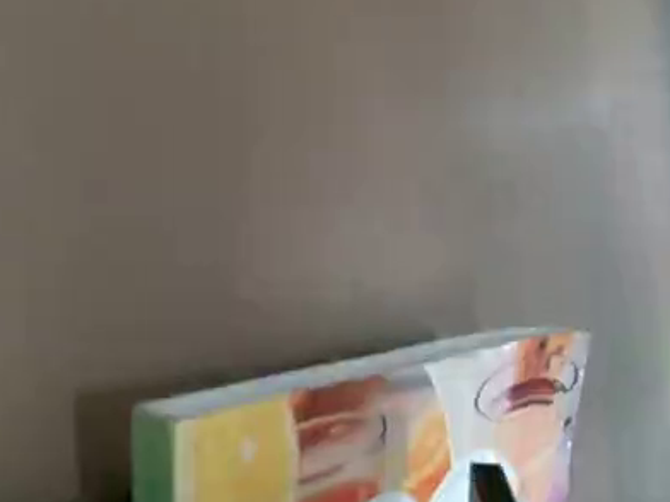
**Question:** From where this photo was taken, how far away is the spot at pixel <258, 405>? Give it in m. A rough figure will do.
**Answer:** Roughly 0.12 m

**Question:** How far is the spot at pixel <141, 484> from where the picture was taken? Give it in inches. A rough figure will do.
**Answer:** Roughly 5 in

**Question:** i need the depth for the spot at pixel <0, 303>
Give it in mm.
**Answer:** Roughly 126 mm

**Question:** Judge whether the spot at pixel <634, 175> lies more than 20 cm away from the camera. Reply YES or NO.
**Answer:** YES

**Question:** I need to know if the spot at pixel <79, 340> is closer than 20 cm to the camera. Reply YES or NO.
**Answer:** YES

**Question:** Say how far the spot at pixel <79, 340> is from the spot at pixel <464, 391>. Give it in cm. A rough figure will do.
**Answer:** Roughly 10 cm

